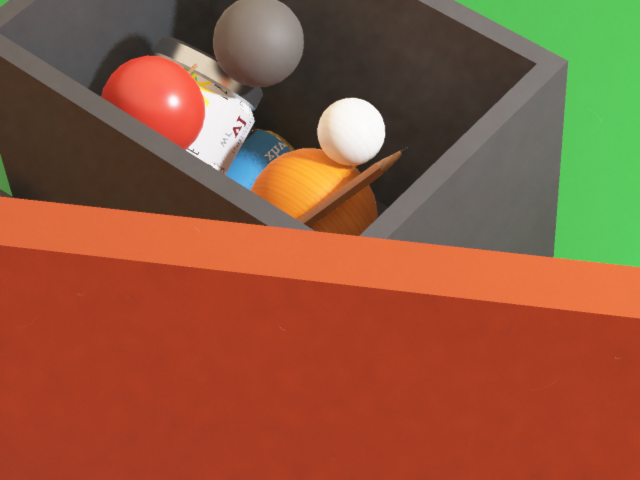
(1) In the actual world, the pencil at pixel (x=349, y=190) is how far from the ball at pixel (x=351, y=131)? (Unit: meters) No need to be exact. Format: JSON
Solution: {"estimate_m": 0.04}
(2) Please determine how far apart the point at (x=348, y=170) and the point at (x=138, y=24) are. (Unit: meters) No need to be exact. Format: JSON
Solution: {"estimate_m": 0.19}
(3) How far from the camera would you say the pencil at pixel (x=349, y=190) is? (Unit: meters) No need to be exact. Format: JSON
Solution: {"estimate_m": 1.08}
